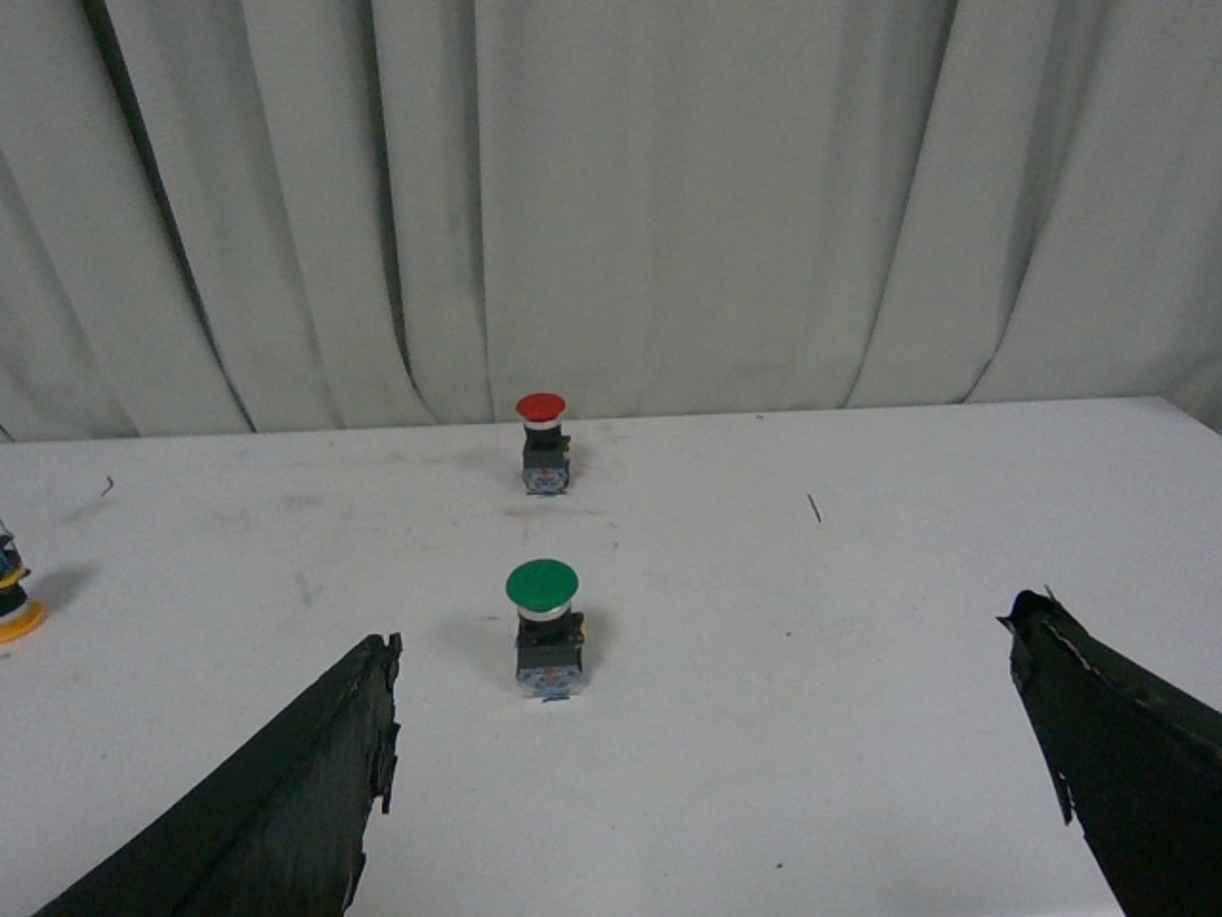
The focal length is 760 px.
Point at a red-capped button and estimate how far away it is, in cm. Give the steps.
Position in the image: (545, 405)
Opposite edges: (518, 410), (563, 404)
Apparent size = √((563 − 518)² + (410 − 404)²) = 45 px
True size ≈ 3.5 cm
Distance from the camera = focal length × true size / apparent size = 760 × 3.5 / 45 = 59.1 cm
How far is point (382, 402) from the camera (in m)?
0.690
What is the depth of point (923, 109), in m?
0.561
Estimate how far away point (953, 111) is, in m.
0.549
